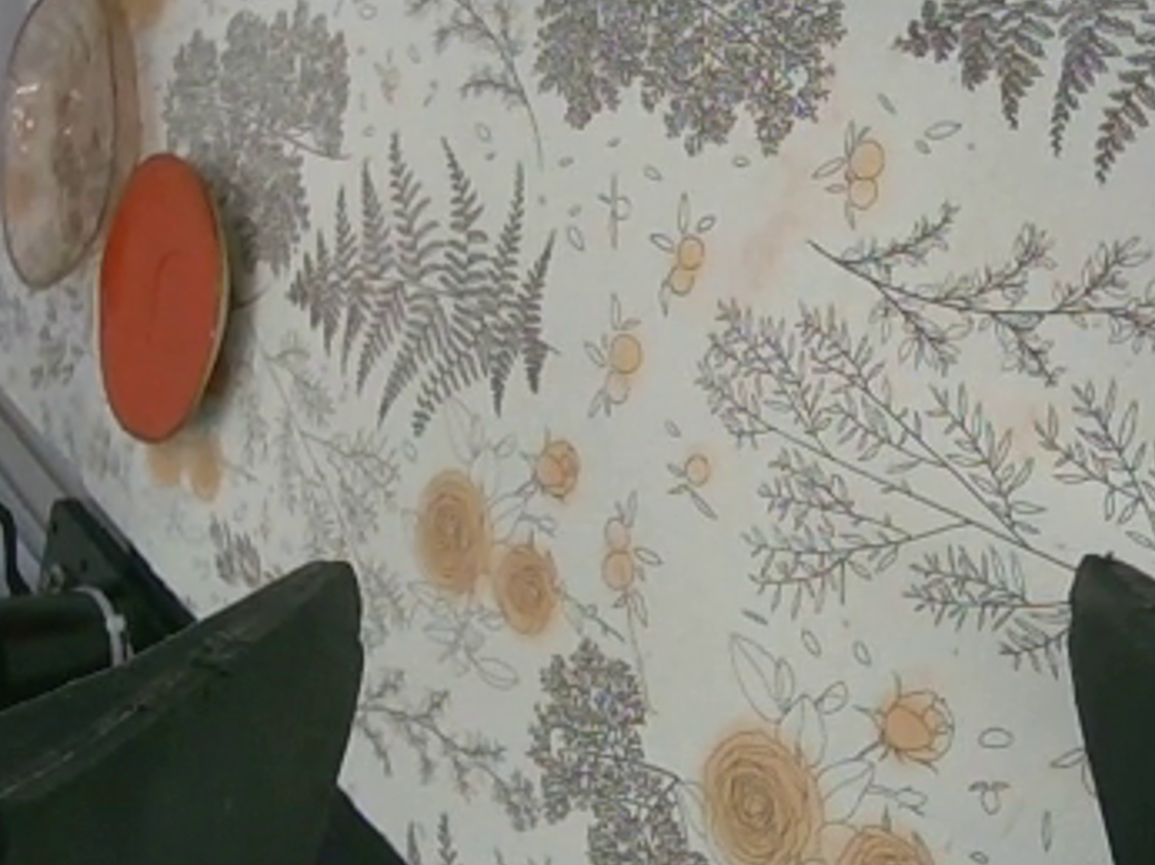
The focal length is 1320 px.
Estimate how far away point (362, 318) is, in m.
0.465
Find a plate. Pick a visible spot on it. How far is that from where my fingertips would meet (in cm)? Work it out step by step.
Where the fingertips would meet: at (713, 588), depth ≈ 14.9 cm
Plate: at (165, 262), depth ≈ 54.4 cm
Ahead = object depth − fingertip depth = 54.4 − 14.9 = 39.5 cm
Right of the fingertips ≈ -23.2 cm
Down from the fingertips ≈ -8.4 cm
Total distance = √(ahead² + right² + down²) = √(39.5² + (-23.2)² + (-8.4)²) = 46.6 cm
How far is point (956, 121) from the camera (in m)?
0.298
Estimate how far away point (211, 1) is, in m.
0.548
